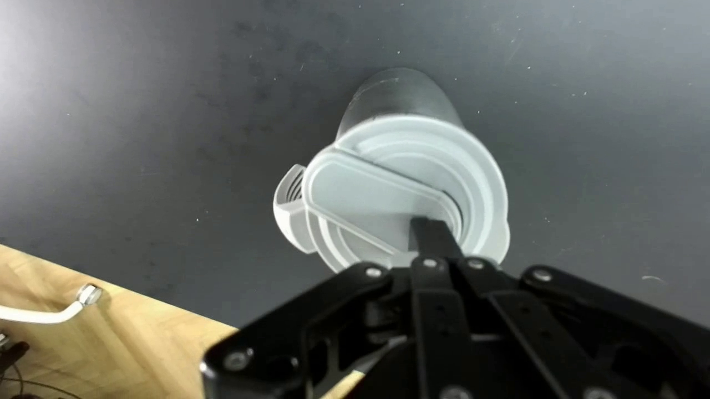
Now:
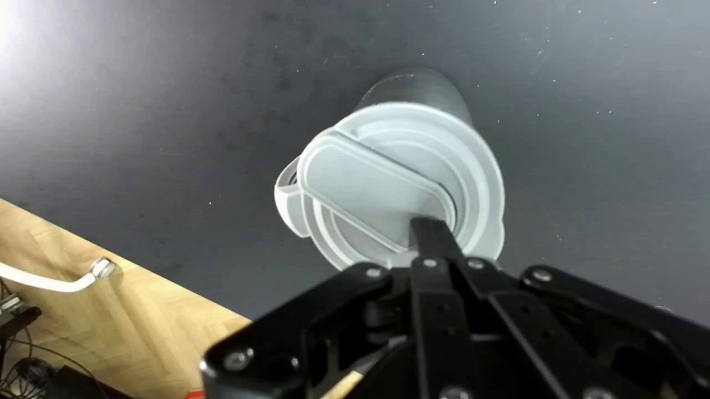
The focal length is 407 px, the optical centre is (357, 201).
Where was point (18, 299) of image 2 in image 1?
[3, 336]
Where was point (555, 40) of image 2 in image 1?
[526, 29]
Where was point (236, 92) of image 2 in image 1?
[214, 105]
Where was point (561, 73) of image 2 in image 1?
[535, 61]
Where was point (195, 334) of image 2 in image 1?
[192, 351]
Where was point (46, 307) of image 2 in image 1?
[34, 341]
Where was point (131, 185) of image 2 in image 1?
[114, 209]
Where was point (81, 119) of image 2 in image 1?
[55, 147]
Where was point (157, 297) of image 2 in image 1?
[149, 318]
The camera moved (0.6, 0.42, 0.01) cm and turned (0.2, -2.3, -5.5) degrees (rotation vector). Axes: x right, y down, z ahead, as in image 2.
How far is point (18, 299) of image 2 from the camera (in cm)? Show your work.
In image 1: (3, 336)
Lens distortion: small
With the camera's turn undone = (3, 336) rotated by (-0.2, 2.3, 5.5) degrees = (20, 300)
Disparity in x = 20 − 18 = 2 px, too small to triangulate
Estimated depth ≈ 159.7 cm
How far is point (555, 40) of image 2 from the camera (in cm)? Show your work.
In image 1: (526, 29)
Lens distortion: small
With the camera's turn undone = (526, 29) rotated by (-0.2, 2.3, 5.5) degrees = (561, 46)
Disparity in x = 561 − 555 = 6 px, too small to triangulate
Estimated depth ≈ 35.7 cm
